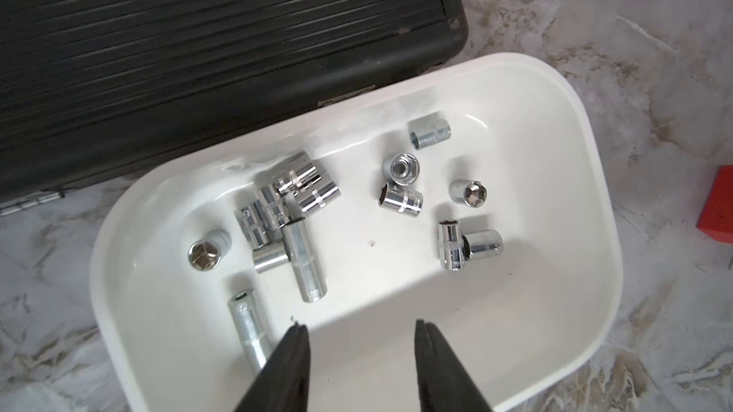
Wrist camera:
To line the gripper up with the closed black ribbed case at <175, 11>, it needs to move 7.8 cm left.
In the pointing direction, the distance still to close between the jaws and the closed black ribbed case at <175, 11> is 7.6 cm.
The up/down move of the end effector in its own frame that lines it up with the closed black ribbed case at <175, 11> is 8.8 cm up.
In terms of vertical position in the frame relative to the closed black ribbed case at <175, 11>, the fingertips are further down.
